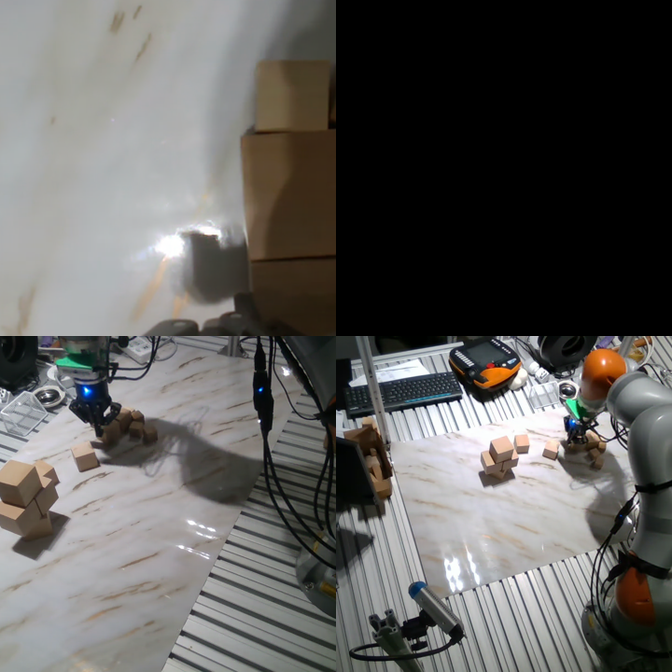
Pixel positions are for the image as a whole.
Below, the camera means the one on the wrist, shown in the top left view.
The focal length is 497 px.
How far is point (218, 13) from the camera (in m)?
0.235
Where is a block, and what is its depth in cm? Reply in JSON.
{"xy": [292, 95], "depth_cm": 20.7}
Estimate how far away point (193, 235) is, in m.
0.239
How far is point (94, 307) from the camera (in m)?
0.241
